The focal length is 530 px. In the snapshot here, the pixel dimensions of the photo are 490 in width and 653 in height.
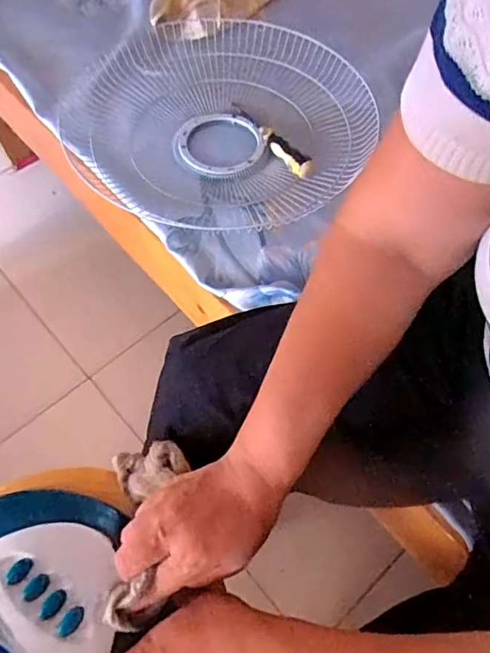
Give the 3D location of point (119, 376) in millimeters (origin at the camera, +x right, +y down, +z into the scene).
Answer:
(-243, 97, 1024)

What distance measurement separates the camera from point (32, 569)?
0.398 meters

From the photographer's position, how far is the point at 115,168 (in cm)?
71.5

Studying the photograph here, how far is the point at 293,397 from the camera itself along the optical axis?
1.259 ft

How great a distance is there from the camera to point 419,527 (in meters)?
0.578

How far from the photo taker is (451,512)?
0.507 m

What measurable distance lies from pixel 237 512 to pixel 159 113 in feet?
2.023

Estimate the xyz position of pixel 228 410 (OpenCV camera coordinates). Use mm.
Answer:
(-15, 78, 490)

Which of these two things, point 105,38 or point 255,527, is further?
point 105,38

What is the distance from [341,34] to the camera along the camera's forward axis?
0.925m

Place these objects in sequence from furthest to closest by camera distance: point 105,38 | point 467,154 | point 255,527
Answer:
1. point 105,38
2. point 255,527
3. point 467,154

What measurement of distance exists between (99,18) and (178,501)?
0.913m

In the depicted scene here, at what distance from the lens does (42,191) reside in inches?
48.46

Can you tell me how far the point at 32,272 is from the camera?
3.928 feet

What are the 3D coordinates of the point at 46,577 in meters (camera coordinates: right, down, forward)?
(-0.146, 0.185, 0.395)

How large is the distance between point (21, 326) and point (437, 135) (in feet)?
3.446

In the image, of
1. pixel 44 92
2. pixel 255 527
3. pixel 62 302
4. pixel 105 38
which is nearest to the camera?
pixel 255 527

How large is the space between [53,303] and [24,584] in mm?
873

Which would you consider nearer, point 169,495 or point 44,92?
point 169,495

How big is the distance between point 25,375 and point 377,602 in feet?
2.548

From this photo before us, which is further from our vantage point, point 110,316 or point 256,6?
point 110,316

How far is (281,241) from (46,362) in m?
0.653

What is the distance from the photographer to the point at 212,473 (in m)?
0.403
